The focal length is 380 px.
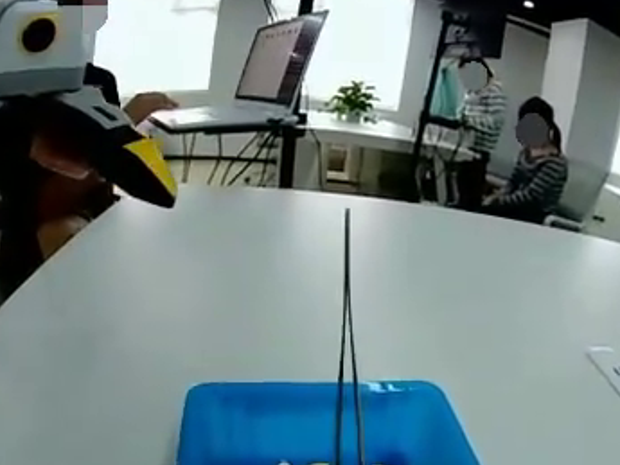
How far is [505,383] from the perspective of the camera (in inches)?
9.61

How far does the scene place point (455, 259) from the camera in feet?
1.520

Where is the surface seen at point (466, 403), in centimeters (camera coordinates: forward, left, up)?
(22.4, -10.6, -11.5)

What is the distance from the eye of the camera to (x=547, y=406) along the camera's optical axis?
8.59 inches

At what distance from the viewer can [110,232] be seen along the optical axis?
44.4cm

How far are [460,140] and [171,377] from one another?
2215mm

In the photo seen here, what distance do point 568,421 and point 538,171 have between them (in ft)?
6.163

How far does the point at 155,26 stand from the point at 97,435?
4.851 meters

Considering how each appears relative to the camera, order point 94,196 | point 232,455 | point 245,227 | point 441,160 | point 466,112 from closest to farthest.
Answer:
1. point 232,455
2. point 245,227
3. point 94,196
4. point 466,112
5. point 441,160

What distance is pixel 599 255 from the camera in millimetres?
594

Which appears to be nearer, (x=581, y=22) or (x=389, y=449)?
(x=389, y=449)

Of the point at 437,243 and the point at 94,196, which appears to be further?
the point at 94,196

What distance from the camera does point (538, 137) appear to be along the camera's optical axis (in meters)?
1.735

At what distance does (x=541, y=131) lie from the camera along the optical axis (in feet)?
5.596

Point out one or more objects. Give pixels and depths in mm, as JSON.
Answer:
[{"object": "monitor", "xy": [281, 58], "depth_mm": 805}]

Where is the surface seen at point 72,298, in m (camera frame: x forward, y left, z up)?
(0.297, 0.220, -0.050)

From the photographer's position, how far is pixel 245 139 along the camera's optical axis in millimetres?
4177

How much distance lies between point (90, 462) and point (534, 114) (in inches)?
85.83
